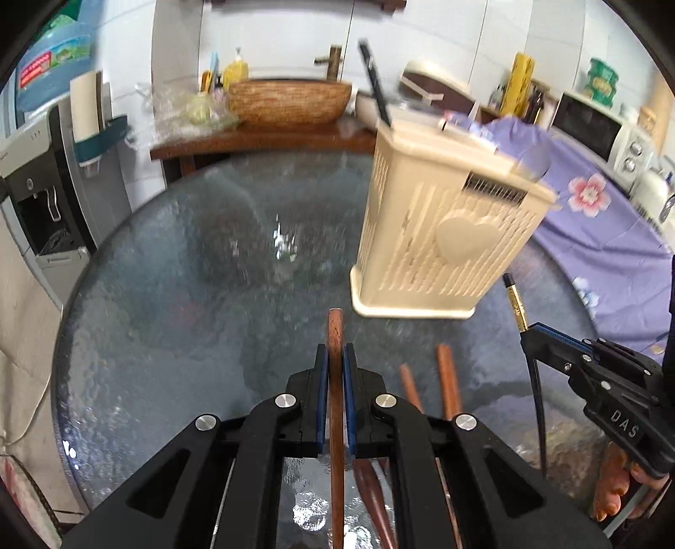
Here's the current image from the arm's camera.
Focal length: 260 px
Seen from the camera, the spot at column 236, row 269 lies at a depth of 25.8 cm.
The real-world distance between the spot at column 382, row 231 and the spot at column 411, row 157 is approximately 5.7 cm.
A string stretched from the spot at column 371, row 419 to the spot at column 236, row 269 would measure 22.6 cm.
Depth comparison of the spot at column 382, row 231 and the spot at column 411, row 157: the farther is the spot at column 382, row 231.
